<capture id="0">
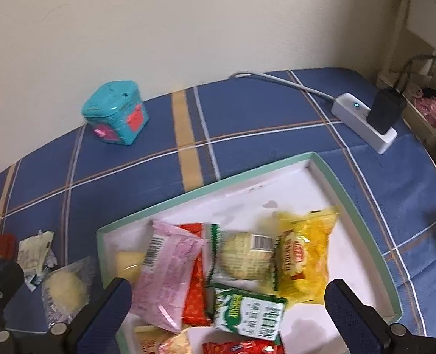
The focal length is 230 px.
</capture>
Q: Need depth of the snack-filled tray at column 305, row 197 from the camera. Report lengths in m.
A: 0.279
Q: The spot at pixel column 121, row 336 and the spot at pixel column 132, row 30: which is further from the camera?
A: spot at pixel column 132, row 30
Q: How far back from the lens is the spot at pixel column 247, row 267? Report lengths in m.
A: 0.216
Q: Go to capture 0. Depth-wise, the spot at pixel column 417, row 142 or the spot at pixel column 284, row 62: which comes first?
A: spot at pixel column 417, row 142
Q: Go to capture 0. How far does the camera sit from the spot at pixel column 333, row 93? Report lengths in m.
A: 0.396
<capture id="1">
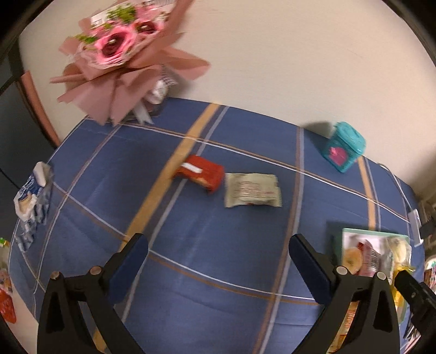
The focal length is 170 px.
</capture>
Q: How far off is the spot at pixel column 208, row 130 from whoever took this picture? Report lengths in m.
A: 0.349
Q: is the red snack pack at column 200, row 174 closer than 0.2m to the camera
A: no
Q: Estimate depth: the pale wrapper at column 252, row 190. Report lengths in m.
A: 0.257
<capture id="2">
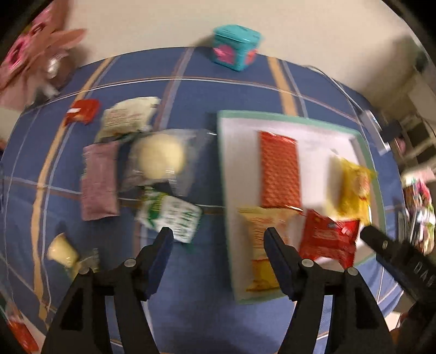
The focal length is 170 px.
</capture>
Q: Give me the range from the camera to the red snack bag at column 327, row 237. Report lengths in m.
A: 0.158
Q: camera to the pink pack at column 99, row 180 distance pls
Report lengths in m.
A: 0.161
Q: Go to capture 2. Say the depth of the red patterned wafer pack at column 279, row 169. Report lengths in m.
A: 0.207
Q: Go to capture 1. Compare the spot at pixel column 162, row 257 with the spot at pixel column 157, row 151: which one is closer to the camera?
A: spot at pixel column 162, row 257
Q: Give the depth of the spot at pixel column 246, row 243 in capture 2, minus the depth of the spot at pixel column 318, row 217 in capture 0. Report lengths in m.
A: -0.036
